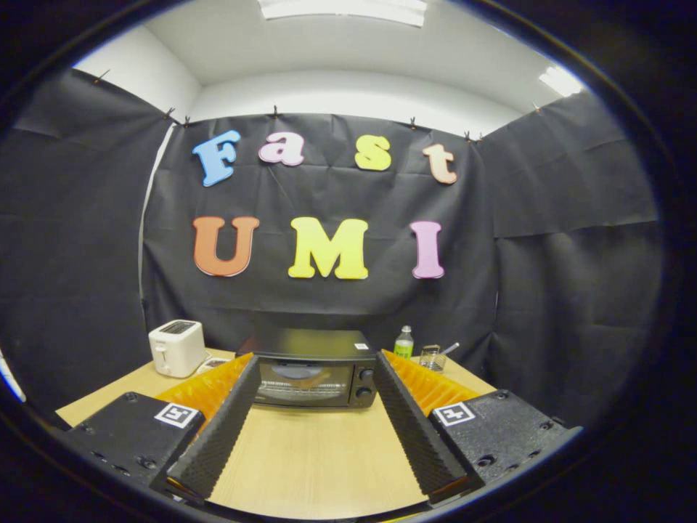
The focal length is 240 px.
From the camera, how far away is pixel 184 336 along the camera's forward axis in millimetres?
522

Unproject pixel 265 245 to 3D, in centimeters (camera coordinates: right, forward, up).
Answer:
(-35.6, 98.1, 8.0)

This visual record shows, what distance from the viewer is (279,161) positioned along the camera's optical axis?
104.7 cm

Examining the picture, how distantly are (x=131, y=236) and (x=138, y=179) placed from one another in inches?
13.59

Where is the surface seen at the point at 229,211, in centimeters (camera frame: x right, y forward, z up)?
(-53.7, 97.5, 27.0)

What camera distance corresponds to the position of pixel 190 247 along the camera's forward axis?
2.985 ft

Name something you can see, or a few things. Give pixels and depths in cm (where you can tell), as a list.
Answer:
- small green-labelled bottle (404, 343): 68.4 cm
- clear glass (430, 357)
- table (312, 458)
- glossy glass door (302, 383)

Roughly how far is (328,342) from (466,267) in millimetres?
855

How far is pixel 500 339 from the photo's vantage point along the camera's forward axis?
97.4 cm

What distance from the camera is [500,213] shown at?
1.074 metres

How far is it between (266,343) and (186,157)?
3.961 feet

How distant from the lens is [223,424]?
62 millimetres

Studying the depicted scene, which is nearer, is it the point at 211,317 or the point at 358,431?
the point at 358,431

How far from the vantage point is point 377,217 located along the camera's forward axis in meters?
1.095

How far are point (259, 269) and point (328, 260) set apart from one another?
300 millimetres

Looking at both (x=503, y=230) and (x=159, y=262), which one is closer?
(x=159, y=262)

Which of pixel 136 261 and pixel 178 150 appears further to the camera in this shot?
pixel 178 150

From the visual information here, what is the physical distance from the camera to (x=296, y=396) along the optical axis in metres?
0.452
